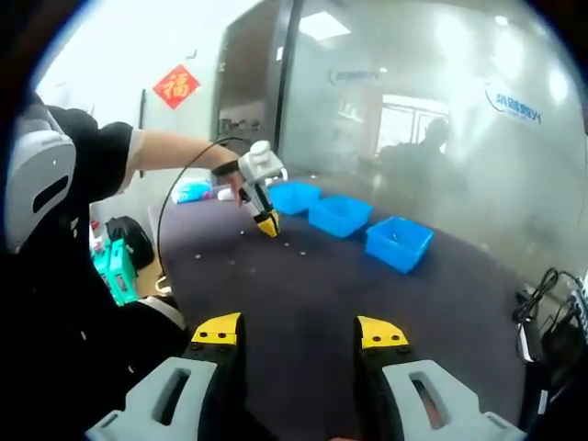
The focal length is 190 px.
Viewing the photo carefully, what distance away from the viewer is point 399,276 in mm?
334

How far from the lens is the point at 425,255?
1.328 feet

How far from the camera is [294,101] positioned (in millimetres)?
848

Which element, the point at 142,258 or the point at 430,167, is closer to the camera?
the point at 430,167

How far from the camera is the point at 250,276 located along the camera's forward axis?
30.7cm

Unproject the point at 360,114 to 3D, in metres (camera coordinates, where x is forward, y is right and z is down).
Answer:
(0.650, 0.222, -0.441)

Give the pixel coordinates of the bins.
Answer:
[340, 214]

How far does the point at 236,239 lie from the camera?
1.333ft

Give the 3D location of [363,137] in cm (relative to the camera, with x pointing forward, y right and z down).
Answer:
(67.9, 23.1, -34.9)

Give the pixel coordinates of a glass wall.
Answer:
(441, 119)

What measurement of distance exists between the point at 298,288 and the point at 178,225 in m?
0.359

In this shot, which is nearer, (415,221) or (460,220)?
(460,220)

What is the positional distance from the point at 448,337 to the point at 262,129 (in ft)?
3.840

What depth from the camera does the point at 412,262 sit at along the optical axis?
332mm

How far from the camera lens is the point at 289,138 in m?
0.945

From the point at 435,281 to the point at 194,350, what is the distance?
408 mm

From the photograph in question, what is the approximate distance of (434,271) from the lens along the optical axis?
34.9 centimetres

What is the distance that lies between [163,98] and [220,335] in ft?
6.241

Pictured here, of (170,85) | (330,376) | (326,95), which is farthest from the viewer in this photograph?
(170,85)
